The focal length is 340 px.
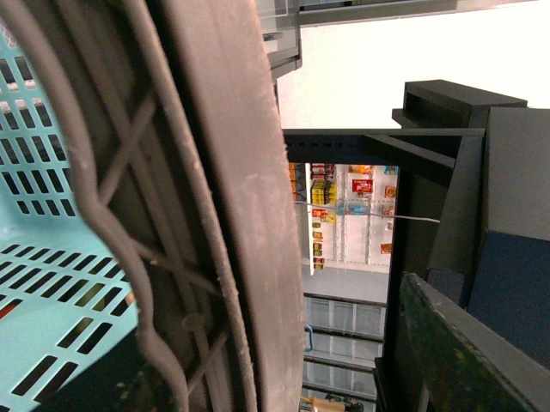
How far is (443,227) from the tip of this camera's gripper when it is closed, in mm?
246

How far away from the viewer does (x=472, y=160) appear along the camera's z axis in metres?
0.444

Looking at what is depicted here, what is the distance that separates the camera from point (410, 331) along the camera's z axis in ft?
0.309

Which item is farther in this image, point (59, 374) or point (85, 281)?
point (85, 281)

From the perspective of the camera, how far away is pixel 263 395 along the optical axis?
7.8 centimetres

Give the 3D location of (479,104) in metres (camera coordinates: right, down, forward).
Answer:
(0.375, -0.192, 0.620)

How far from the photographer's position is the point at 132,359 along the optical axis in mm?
69

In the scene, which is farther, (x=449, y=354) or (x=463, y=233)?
(x=463, y=233)

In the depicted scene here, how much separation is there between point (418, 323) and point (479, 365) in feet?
0.074

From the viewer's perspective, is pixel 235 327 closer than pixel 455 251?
Yes

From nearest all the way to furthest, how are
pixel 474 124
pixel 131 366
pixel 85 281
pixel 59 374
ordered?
1. pixel 131 366
2. pixel 59 374
3. pixel 85 281
4. pixel 474 124

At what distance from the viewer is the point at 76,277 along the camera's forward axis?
26.6cm

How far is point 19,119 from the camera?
26.9cm

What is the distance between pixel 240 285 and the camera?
7.1 cm

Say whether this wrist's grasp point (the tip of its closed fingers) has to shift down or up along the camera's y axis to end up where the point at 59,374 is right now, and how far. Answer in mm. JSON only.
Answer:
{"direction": "down", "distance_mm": 75}

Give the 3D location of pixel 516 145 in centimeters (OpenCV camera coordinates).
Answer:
(25.6, -6.8, 35.9)

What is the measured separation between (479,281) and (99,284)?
27.5cm

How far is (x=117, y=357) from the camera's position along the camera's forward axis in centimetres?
6.9

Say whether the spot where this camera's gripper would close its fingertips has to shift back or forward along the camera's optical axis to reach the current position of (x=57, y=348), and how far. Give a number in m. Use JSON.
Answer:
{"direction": "forward", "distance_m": 0.110}

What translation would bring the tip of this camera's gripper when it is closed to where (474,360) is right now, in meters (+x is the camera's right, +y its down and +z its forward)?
(0.032, 0.009, -0.033)

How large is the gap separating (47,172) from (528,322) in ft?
1.257

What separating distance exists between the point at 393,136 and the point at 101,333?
52.1 centimetres

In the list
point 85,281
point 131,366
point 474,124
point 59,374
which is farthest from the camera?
point 474,124

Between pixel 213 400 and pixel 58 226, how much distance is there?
0.300 metres

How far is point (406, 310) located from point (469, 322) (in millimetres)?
23

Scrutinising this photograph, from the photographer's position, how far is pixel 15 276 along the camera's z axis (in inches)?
10.64

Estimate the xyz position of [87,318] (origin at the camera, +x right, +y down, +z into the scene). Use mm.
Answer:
(-127, 74, 231)
